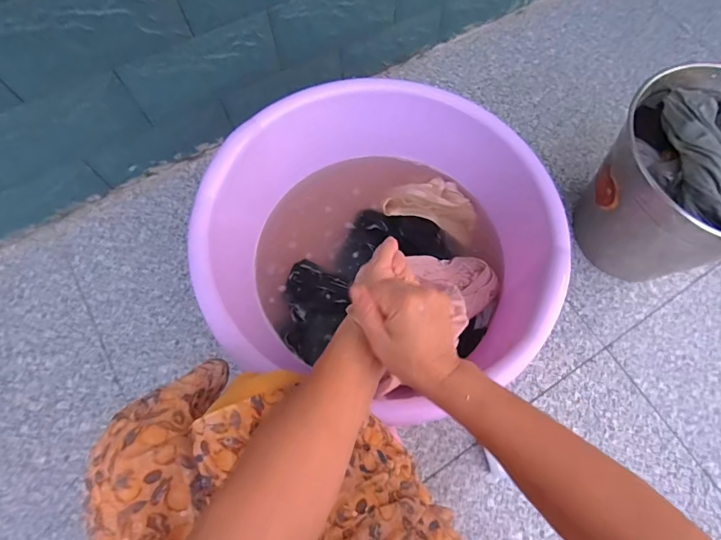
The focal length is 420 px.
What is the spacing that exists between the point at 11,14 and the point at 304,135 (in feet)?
1.318

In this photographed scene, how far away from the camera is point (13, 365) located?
76.2 centimetres

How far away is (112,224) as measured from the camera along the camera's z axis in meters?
0.858

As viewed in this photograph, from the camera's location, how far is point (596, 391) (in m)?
0.745

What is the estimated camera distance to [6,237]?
830mm

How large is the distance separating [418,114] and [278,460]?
66.4 centimetres

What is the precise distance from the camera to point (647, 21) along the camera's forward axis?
1035 millimetres

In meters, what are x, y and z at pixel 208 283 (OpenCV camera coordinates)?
(-0.215, 0.020, 0.614)

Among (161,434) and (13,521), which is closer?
(161,434)

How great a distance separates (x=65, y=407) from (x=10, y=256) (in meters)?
0.315

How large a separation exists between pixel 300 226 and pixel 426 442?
0.450 meters

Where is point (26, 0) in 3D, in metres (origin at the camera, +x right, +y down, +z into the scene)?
(-0.425, -0.345, 0.564)

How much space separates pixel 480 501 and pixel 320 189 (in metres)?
0.626

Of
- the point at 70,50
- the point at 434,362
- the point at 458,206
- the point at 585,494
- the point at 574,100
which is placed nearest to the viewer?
the point at 585,494

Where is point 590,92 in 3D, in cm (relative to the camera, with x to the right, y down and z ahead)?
(55.3, -42.7, 96.5)

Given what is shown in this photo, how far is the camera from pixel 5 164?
29.04 inches

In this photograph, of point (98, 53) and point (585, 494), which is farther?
point (98, 53)

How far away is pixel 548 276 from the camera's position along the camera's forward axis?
599 millimetres

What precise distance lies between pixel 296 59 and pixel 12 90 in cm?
45.8

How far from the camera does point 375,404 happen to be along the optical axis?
61.8 centimetres

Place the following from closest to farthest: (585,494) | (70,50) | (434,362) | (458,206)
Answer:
(585,494)
(434,362)
(70,50)
(458,206)

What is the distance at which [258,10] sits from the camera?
73.2cm

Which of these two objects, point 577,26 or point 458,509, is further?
point 577,26
